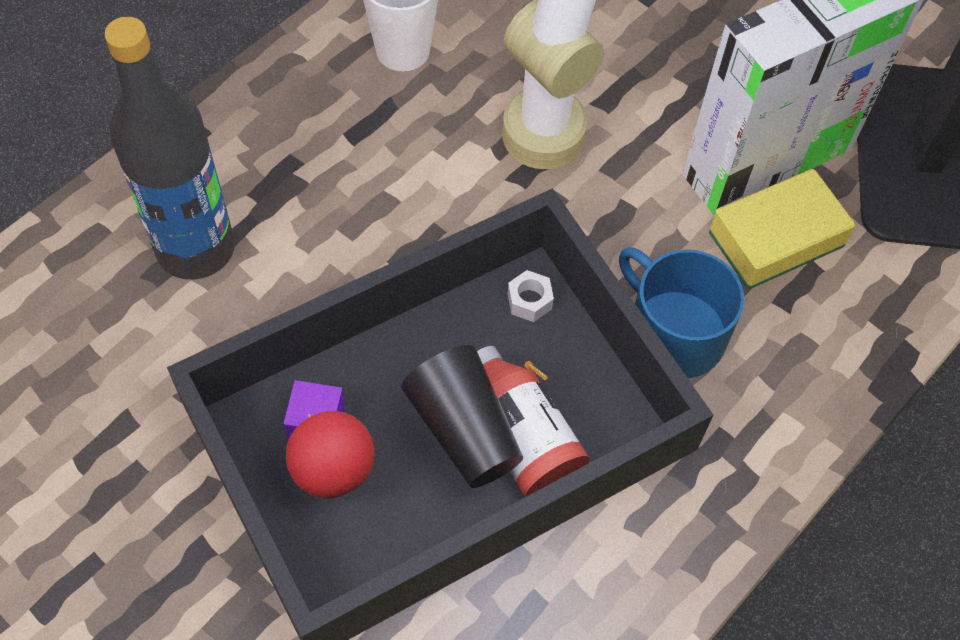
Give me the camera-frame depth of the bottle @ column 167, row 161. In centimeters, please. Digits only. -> 102.3
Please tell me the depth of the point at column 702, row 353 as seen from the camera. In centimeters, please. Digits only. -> 110.7
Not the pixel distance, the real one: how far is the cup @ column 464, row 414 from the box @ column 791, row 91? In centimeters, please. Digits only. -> 40.5
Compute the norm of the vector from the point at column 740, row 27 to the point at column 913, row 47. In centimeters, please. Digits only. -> 37.6
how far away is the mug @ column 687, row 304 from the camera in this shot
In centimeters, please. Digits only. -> 118.2
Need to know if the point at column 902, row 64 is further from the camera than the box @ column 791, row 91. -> yes
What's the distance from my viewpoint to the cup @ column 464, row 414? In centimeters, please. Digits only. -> 101.4
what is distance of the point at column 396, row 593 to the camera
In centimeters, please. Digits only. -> 99.1
